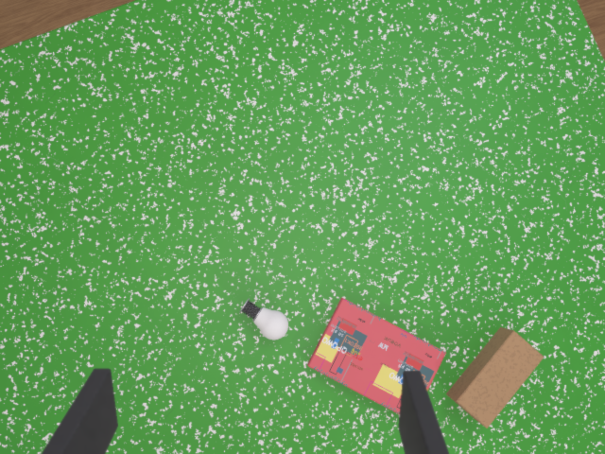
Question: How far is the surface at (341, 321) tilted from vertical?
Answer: 90°

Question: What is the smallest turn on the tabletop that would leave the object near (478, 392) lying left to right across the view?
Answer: 49°

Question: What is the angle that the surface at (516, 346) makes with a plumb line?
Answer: 90°

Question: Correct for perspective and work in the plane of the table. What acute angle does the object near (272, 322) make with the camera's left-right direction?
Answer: 33°

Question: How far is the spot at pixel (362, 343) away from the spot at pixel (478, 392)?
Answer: 9.6cm

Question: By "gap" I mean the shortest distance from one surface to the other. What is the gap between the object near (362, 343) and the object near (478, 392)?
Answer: 1.8cm

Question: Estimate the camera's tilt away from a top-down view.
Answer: 5°

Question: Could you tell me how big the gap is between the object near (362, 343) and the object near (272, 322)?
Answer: 2.8cm

